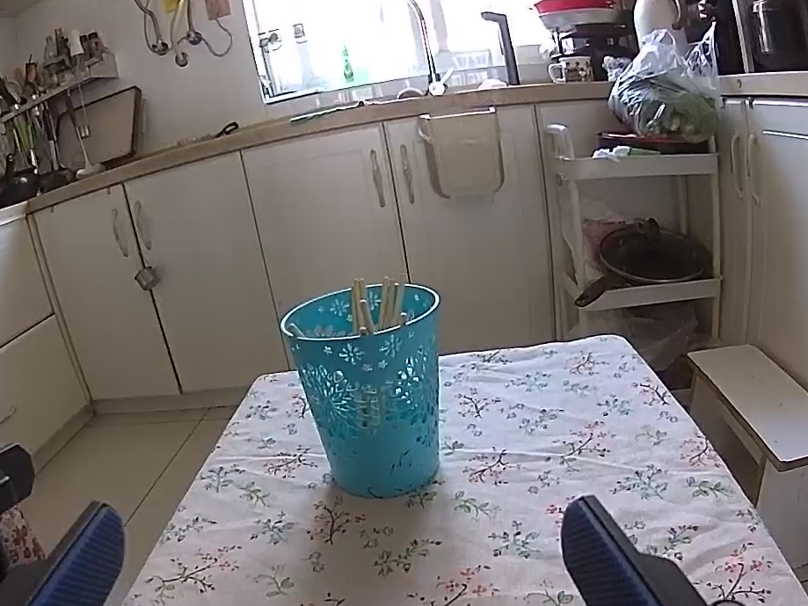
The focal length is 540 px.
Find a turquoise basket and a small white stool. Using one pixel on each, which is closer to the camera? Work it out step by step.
Turquoise basket: pixel (370, 388), depth ≈ 41.0 cm
Small white stool: pixel (795, 443), depth ≈ 57.9 cm
Compare the depths: 41.0 < 57.9
Closer: turquoise basket
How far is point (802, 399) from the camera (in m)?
0.657
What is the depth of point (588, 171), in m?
0.924
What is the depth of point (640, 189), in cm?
111.3
